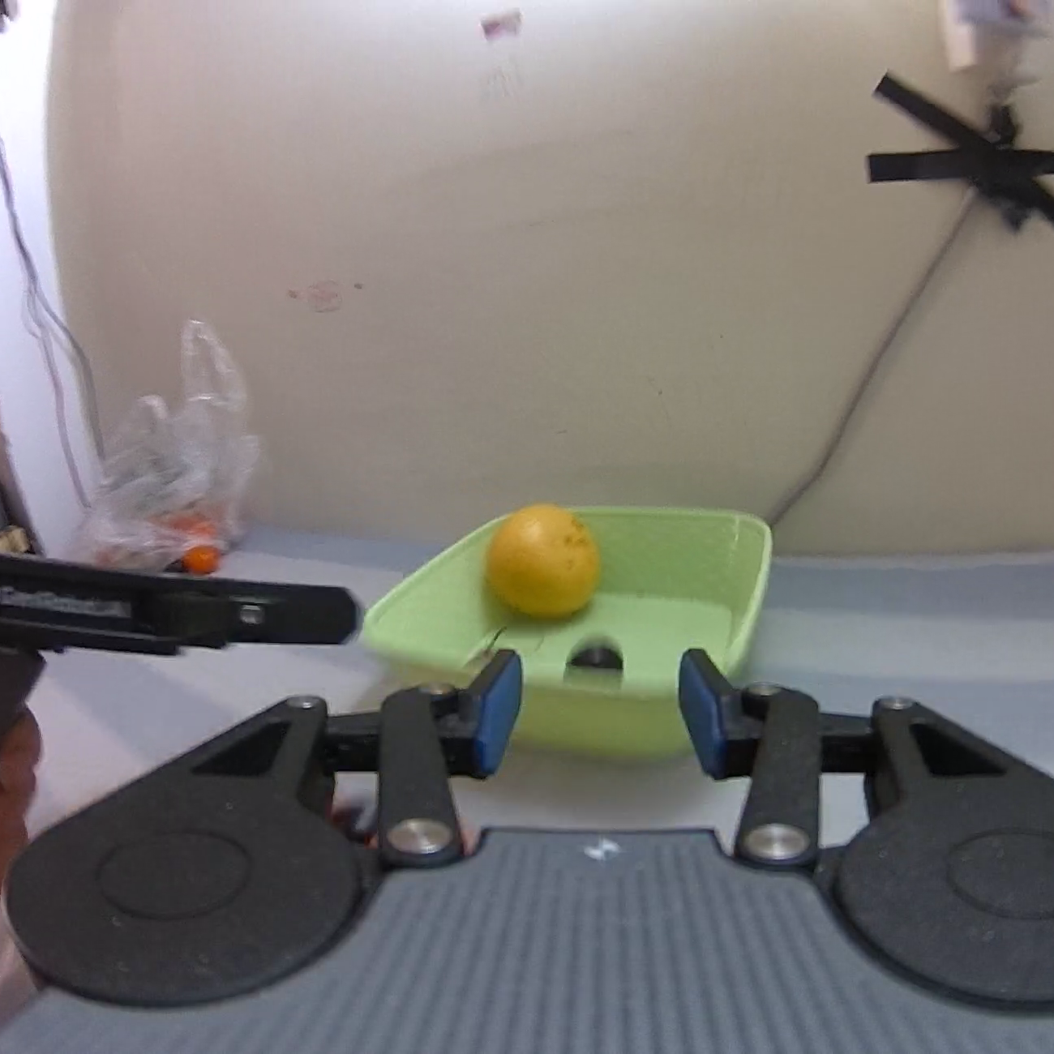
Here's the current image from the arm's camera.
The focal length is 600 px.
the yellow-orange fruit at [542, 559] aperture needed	3 in
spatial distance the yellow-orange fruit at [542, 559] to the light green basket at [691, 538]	3 in
